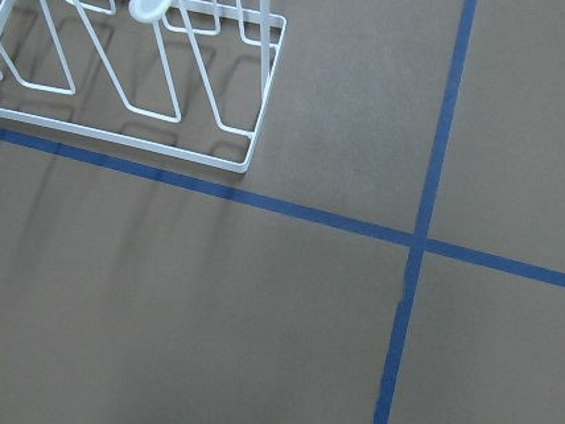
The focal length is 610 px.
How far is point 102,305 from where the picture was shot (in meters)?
0.422

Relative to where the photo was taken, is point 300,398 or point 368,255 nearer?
point 300,398

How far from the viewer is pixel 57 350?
1.350ft

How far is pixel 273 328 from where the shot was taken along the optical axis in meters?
0.421

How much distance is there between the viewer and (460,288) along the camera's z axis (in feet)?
1.422

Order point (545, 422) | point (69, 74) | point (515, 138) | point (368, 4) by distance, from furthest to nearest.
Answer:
point (368, 4) → point (515, 138) → point (69, 74) → point (545, 422)

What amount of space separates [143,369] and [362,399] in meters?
0.149

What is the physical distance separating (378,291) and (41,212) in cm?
25.2

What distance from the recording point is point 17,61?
18.99 inches

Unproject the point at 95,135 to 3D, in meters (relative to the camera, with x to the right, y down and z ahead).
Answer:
(-0.142, -0.058, 0.458)

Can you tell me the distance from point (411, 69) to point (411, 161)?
0.258 feet

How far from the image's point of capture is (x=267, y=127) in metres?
0.467

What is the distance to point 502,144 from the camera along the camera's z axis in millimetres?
469

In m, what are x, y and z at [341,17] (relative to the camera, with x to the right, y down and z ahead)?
(0.047, -0.157, 0.501)

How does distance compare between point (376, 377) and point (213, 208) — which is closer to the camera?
point (376, 377)

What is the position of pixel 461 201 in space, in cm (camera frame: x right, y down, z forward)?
(13.0, -0.8, 45.4)

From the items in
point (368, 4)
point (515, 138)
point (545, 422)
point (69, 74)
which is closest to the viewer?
point (545, 422)

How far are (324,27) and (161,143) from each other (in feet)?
0.532

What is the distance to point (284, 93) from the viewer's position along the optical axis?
0.478 metres

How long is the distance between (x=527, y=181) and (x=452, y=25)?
0.461 ft

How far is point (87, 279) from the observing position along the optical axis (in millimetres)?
428

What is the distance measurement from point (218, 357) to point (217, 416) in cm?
3.9

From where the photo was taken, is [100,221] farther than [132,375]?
Yes
